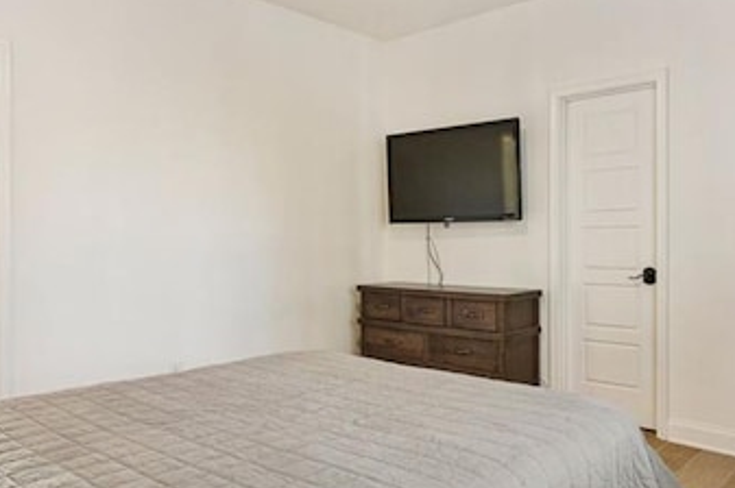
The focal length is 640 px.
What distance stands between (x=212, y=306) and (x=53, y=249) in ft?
3.24

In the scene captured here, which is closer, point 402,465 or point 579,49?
point 402,465

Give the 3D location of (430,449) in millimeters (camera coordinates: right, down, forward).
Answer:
(139, 439, 1359)

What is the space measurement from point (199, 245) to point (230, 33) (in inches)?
53.6

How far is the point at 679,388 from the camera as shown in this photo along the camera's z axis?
137 inches

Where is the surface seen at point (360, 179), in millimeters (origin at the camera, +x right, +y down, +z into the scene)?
(-33, -503, 5019)

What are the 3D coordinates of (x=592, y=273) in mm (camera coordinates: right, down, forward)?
(1443, 187, 3980)

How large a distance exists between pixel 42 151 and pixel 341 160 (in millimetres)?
2085

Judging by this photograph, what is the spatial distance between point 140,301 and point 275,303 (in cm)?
95

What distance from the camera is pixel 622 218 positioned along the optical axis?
12.6 ft

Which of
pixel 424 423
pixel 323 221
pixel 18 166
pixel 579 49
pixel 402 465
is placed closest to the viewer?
pixel 402 465

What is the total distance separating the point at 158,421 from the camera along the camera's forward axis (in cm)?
168

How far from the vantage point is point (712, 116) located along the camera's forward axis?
11.0 feet

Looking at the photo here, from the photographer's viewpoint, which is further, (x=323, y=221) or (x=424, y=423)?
(x=323, y=221)

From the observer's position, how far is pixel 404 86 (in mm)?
5008

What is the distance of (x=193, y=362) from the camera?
3971 mm

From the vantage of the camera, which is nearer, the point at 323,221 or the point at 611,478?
the point at 611,478

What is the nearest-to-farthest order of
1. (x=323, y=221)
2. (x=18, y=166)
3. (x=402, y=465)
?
1. (x=402, y=465)
2. (x=18, y=166)
3. (x=323, y=221)

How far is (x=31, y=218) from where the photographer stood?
3337 millimetres

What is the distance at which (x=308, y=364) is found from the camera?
2.33 meters

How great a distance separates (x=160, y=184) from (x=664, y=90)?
2.94 m

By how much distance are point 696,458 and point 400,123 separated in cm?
312

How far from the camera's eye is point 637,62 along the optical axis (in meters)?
3.64
